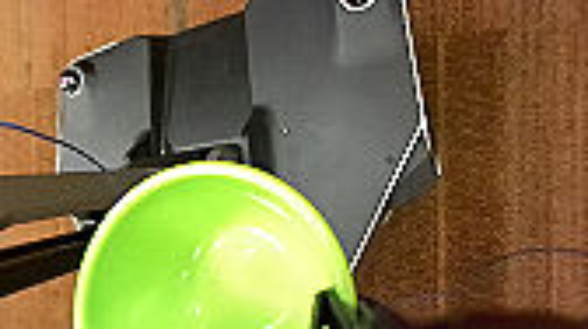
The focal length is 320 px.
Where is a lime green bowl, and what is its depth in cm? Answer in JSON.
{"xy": [215, 253], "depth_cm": 17.1}
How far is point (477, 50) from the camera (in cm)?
63.0
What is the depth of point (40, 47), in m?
1.04
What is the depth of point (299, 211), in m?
0.15
